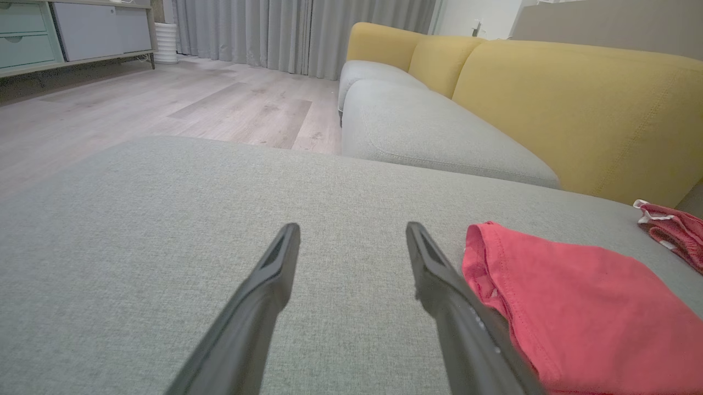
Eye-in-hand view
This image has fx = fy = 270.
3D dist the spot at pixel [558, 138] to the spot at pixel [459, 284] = 95.3 centimeters.
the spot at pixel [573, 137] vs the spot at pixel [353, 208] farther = The spot at pixel [573, 137].
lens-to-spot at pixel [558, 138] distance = 78.5 centimeters.
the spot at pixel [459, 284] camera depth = 7.5 centimeters.
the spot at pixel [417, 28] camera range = 318.0 centimeters.
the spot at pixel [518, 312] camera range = 19.9 centimeters.
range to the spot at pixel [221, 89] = 214.7 centimeters.
